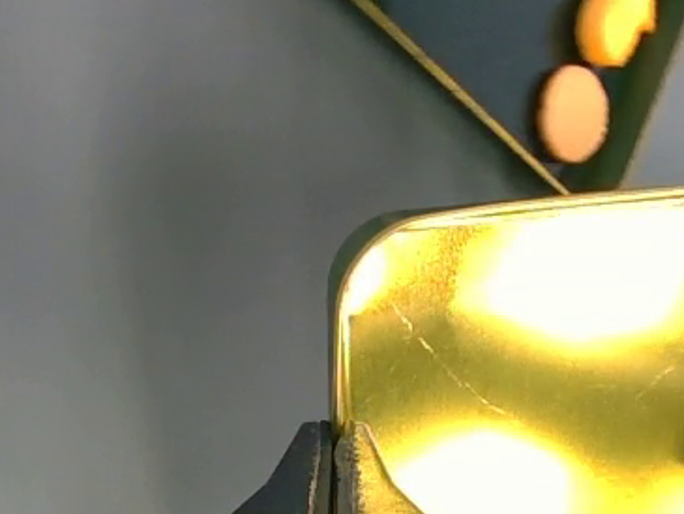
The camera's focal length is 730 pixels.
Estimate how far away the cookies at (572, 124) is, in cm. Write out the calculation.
Physical size ≈ 4.4 cm
Edge pixels: (572, 64), (572, 164)
Size in the image = 164 - 64 = 100 px
Depth = focal length * physical size / size in the image = 730 * 4.4 / 100 = 32.1 cm
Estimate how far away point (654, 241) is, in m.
0.16
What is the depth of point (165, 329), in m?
0.25
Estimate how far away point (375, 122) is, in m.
0.29
